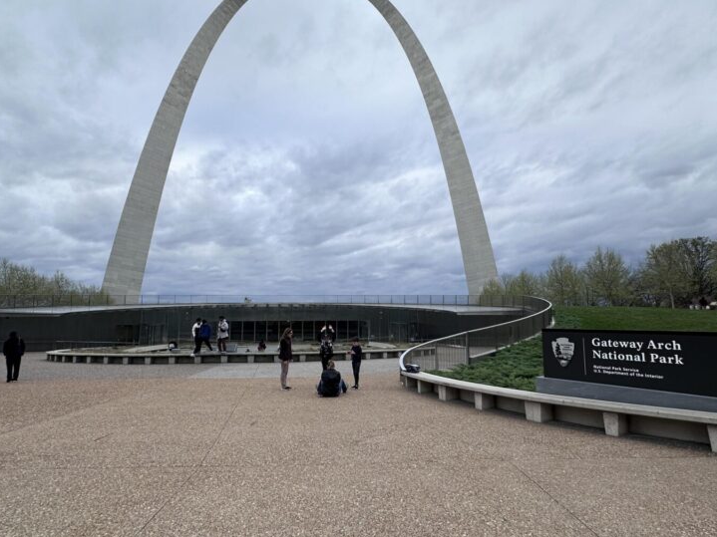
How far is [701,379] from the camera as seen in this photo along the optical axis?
6822 mm

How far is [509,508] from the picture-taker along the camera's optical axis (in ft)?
14.5

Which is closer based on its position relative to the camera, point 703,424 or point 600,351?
point 703,424

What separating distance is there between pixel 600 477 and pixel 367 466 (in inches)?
109

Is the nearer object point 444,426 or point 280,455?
point 280,455

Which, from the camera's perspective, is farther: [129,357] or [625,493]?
[129,357]

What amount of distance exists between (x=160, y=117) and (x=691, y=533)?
48.6m

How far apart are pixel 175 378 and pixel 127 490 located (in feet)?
34.1

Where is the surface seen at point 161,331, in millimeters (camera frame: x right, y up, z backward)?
(-15365, -4925, -34845)

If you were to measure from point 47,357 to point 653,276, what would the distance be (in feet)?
198

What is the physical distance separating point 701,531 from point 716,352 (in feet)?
12.6

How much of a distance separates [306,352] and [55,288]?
4288 cm

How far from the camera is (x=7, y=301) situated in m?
32.1

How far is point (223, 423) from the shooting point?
26.6 ft

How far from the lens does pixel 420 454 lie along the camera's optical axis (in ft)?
20.5

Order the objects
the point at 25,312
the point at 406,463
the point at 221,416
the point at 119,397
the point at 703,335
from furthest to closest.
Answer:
the point at 25,312 → the point at 119,397 → the point at 221,416 → the point at 703,335 → the point at 406,463

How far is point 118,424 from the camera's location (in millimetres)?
7996

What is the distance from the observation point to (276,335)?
38154 mm

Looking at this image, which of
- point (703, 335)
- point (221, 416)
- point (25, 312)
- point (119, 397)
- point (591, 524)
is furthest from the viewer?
point (25, 312)

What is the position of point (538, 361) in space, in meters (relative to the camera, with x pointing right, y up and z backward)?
(5.64, -2.92, -14.08)

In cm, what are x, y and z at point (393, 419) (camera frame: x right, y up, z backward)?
(66, -288, -851)

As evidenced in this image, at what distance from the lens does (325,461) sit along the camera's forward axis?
593cm

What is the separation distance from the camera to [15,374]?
44.7 ft
